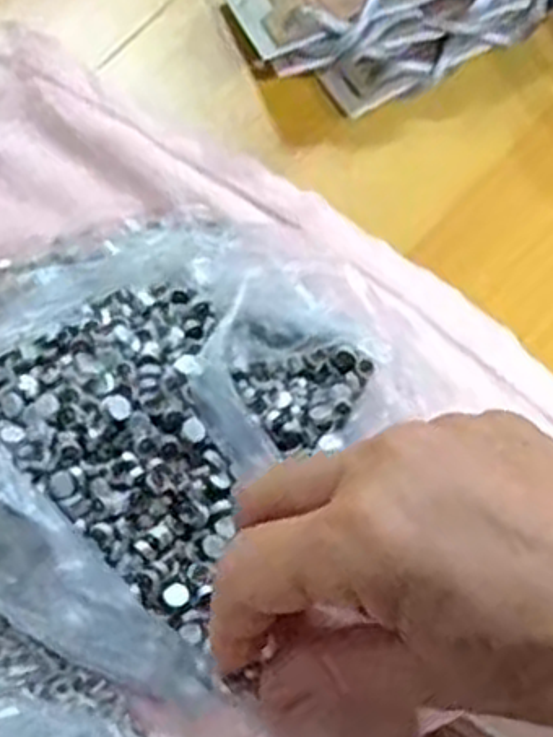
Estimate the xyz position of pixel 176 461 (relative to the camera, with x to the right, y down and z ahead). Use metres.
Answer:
(-0.028, 0.027, 0.307)

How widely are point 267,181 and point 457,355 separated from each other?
0.08 metres

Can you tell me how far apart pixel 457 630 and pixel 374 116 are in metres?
0.20

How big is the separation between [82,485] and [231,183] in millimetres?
114

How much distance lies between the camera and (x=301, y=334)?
0.32 metres

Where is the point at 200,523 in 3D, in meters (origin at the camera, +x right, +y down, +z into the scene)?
(-0.021, 0.044, 0.304)

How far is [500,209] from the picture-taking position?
1.162 ft

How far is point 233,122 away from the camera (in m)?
0.37

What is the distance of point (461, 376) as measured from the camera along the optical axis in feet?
1.07

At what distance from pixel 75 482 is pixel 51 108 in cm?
13.3

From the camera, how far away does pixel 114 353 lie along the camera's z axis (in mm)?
310

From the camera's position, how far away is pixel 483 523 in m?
0.23

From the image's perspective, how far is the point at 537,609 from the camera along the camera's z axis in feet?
0.71

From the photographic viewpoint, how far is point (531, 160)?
359mm

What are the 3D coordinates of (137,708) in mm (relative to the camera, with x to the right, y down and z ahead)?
(-38, 92, 283)

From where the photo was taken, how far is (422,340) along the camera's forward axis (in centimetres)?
33.2
